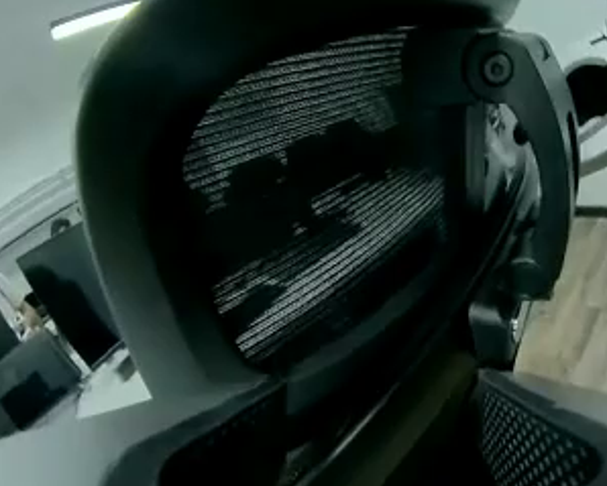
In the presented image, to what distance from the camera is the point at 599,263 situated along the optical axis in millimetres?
1162

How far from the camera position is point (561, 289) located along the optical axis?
3.962ft

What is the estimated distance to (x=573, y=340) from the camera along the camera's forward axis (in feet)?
3.152

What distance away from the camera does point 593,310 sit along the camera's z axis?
3.269 ft

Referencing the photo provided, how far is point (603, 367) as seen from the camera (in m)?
0.782

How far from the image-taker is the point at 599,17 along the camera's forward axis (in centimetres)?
89.7

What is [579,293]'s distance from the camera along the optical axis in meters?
1.113

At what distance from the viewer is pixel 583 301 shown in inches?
42.08
